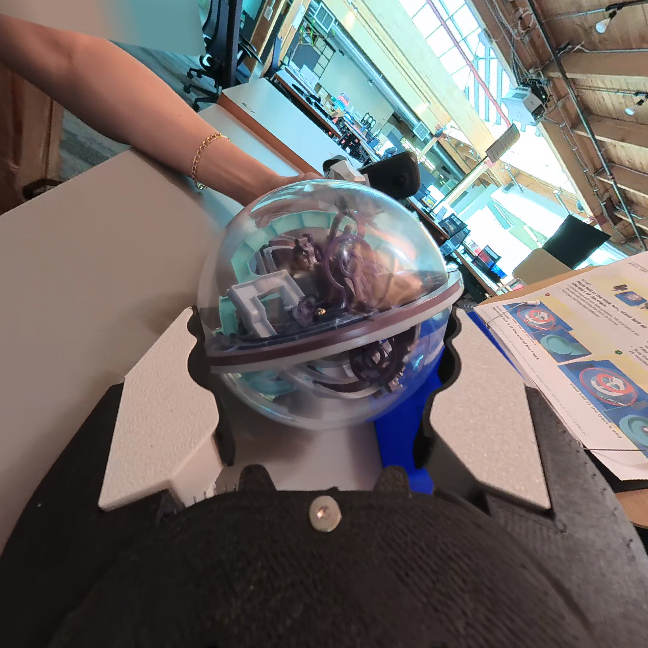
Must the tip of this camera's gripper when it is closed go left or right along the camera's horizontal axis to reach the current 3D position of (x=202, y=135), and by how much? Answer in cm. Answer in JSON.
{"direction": "left", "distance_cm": 13.4}

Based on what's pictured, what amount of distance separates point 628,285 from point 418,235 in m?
0.487

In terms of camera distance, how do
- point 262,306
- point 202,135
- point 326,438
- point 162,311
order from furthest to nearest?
point 202,135 → point 326,438 → point 162,311 → point 262,306

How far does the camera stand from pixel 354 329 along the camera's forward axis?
100 mm

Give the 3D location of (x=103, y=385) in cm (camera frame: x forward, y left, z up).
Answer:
(14.6, 11.9, -3.3)

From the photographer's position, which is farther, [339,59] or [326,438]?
[339,59]

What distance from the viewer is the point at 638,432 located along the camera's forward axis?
29.2 centimetres

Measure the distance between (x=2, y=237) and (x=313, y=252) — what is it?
19.0cm

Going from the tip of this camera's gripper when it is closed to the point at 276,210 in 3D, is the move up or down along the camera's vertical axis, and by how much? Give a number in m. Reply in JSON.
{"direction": "up", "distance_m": 0.041}

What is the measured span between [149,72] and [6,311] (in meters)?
0.295

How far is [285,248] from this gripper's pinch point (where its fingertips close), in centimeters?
3.9

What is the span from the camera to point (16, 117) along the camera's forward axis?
1.964 ft

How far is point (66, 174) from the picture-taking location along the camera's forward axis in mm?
1166

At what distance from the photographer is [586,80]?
13.153 feet

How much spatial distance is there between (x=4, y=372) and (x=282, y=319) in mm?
133

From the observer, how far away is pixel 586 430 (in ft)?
0.995

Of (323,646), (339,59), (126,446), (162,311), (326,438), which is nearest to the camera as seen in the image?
(323,646)

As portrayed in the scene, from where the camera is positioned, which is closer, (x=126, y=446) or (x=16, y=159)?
(x=126, y=446)

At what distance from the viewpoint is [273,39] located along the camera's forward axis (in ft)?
14.771

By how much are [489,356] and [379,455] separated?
18.9cm

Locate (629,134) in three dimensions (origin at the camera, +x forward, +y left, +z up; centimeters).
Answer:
(401.7, -451.1, 280.5)

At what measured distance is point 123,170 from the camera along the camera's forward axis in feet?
0.878

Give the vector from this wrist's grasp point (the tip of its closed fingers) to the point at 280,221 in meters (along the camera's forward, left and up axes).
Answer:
(-0.022, 0.021, 0.035)

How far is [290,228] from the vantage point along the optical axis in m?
0.128

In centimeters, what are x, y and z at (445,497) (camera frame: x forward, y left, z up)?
(6.4, -2.8, -4.1)

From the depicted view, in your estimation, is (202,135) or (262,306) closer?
(262,306)

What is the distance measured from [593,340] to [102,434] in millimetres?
523
